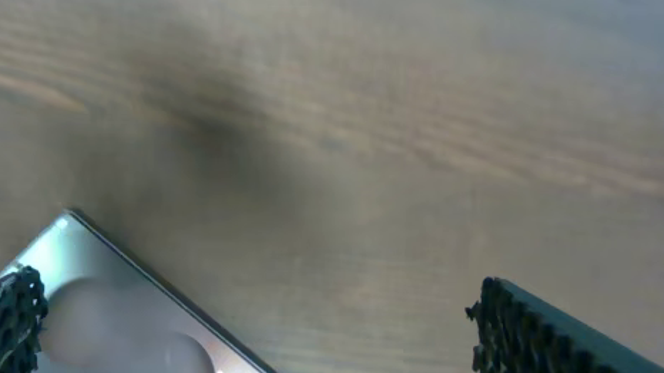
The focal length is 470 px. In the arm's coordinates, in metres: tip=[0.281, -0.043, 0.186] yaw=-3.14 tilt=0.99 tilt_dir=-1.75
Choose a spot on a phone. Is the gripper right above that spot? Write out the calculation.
Phone: at (131, 340)
Where the gripper would land: (177, 359)
Offset right in the picture ≈ -0.025 m
Offset up in the picture ≈ 0.009 m
Picture right, in the arm's axes = (cos(yaw), sin(yaw)) = (cos(-3.14), sin(-3.14)) = (-1.000, -0.002)
Picture up, in the arm's axes = (-sin(yaw), cos(yaw)) = (0.002, -1.000)
Move = offset right × picture right + offset up × picture up = -0.025 × (-1.000, -0.002) + 0.009 × (0.002, -1.000) = (0.025, -0.009) m
Target = tip + move = (0.281, -0.043) + (0.025, -0.009) = (0.306, -0.052) m
Length of the move = √(0.025² + (-0.009)²) = 0.027 m
Lined up (within 0.02 m)? 0.027 ≥ 0.02, so no
